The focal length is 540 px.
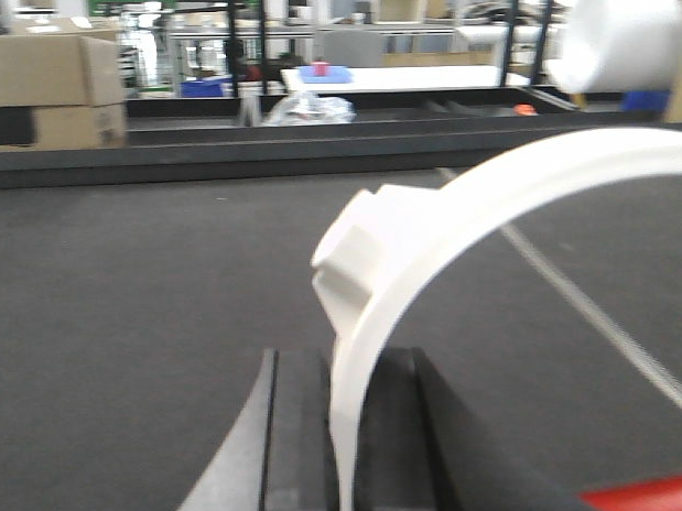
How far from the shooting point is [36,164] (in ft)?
3.73

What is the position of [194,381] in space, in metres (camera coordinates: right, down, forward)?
(-0.161, 0.139, 0.604)

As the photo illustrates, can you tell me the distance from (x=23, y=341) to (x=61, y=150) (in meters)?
0.60

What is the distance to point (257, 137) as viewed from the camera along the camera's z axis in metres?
1.34

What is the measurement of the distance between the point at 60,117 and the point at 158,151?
22.2cm

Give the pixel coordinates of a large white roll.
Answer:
(629, 40)

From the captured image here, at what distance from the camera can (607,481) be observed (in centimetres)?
49.1

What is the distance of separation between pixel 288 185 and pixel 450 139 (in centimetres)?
38.8

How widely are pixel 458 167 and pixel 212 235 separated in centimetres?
63.6

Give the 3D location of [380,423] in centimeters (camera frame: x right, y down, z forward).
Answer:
(0.6, 2.7, 8.9)

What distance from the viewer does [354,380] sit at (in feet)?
0.31

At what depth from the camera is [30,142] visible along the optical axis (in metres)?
1.14

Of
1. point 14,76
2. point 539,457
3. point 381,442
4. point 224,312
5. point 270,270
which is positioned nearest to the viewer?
point 381,442

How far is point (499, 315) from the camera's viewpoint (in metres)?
0.72

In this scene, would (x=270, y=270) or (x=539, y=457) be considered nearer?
(x=539, y=457)

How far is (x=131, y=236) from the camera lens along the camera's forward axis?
92.9 centimetres

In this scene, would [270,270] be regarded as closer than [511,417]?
No

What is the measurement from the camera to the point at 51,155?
1137 mm
